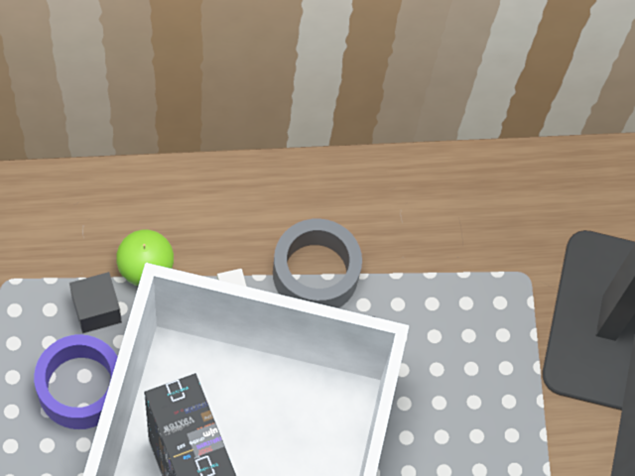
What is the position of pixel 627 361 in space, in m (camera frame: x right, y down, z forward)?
(0.375, 0.149, 2.048)

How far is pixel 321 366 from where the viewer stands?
202.5cm

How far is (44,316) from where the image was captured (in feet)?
6.659

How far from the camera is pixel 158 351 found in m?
2.019

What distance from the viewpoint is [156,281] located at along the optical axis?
6.207 ft

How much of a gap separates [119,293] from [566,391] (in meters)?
0.550

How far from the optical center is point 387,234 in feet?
6.901

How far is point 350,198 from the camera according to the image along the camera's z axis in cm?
211.9

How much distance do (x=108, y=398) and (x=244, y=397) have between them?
23.1cm

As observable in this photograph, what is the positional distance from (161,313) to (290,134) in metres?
0.557

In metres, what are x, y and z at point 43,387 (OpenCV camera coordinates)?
(-0.315, 0.172, 1.946)

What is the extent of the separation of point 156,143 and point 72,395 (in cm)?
56.9

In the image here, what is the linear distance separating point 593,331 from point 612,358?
4.0cm

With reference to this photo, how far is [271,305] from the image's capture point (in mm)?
1881

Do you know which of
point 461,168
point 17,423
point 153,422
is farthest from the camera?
point 461,168

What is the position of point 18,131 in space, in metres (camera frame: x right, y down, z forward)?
(-0.422, -0.150, 2.389)

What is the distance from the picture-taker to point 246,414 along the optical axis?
1.996 m

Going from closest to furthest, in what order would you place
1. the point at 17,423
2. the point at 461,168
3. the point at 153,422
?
the point at 153,422
the point at 17,423
the point at 461,168

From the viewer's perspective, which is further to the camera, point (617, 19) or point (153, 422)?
point (617, 19)

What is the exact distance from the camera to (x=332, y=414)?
78.87 inches

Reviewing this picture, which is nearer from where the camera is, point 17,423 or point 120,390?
point 120,390

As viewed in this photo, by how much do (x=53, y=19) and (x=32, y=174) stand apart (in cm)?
19.5

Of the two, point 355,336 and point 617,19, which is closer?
point 355,336
